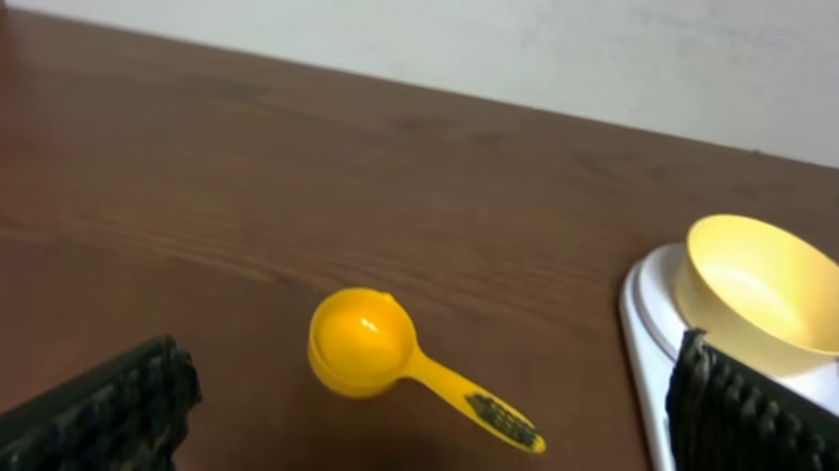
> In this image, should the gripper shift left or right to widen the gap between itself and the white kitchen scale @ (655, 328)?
Left.
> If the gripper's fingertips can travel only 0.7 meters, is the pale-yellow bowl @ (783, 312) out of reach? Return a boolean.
False
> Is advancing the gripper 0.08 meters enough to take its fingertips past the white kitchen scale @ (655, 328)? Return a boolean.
False
